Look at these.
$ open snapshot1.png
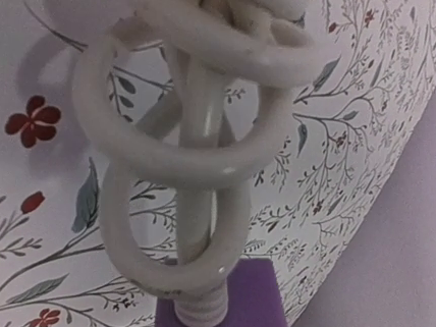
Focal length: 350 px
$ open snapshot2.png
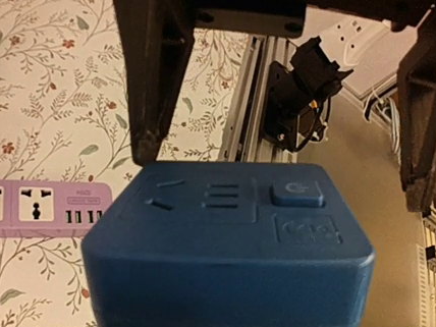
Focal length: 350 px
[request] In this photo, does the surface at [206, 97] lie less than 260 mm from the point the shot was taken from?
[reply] No.
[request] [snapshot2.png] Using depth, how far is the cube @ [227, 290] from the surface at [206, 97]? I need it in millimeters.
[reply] About 474 mm.
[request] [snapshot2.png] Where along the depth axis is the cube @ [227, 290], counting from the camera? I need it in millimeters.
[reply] About 61 mm.
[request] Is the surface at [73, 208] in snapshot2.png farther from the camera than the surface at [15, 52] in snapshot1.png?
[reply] Yes.
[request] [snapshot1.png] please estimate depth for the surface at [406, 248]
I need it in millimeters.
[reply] About 542 mm.
